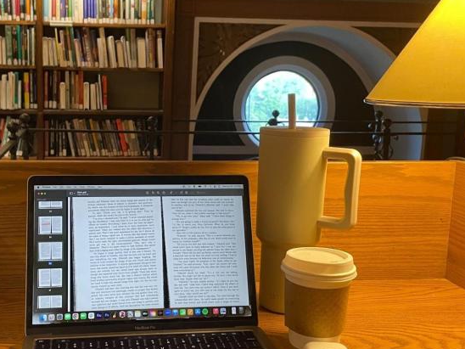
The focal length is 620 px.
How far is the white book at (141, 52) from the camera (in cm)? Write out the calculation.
Edge pixels: (142, 37), (141, 68)
Physical size ~ 22.4 cm
Apparent size = sqrt((142 - 141)**2 + (68 - 37)**2) = 31 px
Depth = focal length * physical size / apparent size = 620 * 22.4 / 31 = 448.0 cm
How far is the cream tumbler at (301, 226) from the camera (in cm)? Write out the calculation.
Edge pixels: (287, 126), (280, 314)
Physical size ~ 34.3 cm
Apparent size = sqrt((287 - 280)**2 + (314 - 126)**2) = 188 px
Depth = focal length * physical size / apparent size = 620 * 34.3 / 188 = 113.1 cm
